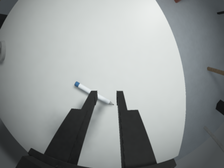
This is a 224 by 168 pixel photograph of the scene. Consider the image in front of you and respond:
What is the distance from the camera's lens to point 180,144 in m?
0.28

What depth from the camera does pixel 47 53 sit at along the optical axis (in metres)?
0.17

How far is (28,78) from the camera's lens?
0.19m

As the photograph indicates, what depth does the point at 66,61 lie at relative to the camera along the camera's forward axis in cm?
17.3

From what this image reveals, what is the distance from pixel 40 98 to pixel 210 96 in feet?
8.57

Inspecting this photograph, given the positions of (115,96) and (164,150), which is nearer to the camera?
(115,96)

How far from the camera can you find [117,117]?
21.3 centimetres

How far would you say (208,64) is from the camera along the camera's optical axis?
3.040 ft

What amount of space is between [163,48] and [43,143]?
59.8 centimetres

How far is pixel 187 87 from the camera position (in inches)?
42.14

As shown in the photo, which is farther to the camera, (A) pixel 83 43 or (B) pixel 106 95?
(B) pixel 106 95

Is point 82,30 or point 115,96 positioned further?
point 115,96

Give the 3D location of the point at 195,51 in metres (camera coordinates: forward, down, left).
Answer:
(0.888, -0.503, -1.288)

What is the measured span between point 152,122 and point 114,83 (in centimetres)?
15.9

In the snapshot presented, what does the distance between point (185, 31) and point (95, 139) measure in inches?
60.70

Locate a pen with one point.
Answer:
[88, 91]

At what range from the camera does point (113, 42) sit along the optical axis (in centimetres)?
16.1

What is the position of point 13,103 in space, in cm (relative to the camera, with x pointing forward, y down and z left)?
(22.1, 8.5, 43.8)
